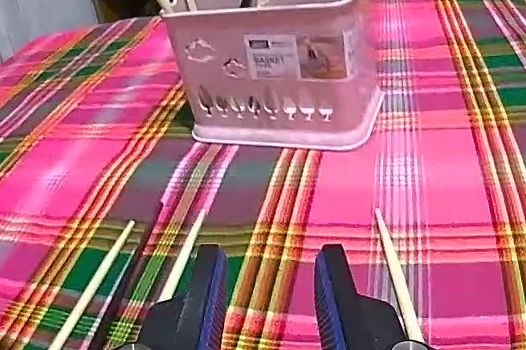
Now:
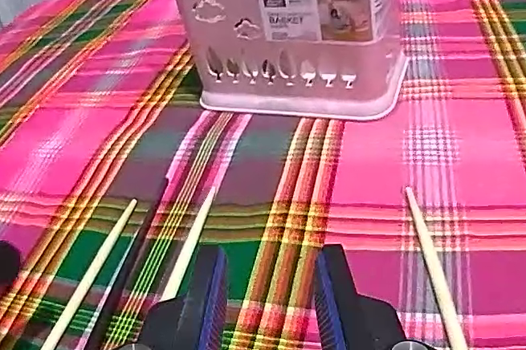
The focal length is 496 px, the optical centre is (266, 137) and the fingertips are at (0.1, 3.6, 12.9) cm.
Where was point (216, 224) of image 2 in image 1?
[205, 242]
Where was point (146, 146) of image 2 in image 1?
[143, 174]
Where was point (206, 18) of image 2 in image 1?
[198, 57]
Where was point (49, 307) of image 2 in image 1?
[55, 314]
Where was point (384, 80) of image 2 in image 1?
[359, 114]
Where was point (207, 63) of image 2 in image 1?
[199, 98]
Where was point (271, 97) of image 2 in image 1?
[256, 130]
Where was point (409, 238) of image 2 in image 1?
[376, 253]
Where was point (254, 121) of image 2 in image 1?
[241, 151]
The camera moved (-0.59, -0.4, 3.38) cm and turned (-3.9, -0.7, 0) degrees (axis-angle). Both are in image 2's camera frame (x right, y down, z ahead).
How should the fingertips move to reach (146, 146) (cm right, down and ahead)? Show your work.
Match in image 1: (143, 174)
Lens distortion: small
Corrected for the turn = (143, 174) rotated by (3.9, 0.7, 0) degrees = (150, 140)
Disparity in y = 140 − 146 = -6 px, too small to triangulate
Depth by eye ≈ 33.8 cm
Right of the camera ≈ -8.4 cm
Down from the camera ≈ 0.6 cm
Offset = (right, down, depth) − fingertips = (-8.4, 0.6, 33.8) − (0.1, 3.6, 12.9) = (-8.5, -3.0, 20.9) cm
Between the fingers? no
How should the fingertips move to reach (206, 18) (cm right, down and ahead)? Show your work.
Match in image 1: (198, 57)
Lens distortion: small
Corrected for the turn = (198, 57) rotated by (3.9, 0.7, 0) degrees = (203, 22)
Disparity in y = 22 − 18 = 4 px, too small to triangulate
Depth by eye ≈ 32.7 cm
Right of the camera ≈ -4.1 cm
Down from the camera ≈ -8.1 cm
Offset = (right, down, depth) − fingertips = (-4.1, -8.1, 32.7) − (0.1, 3.6, 12.9) = (-4.2, -11.7, 19.8) cm
Between the fingers? no
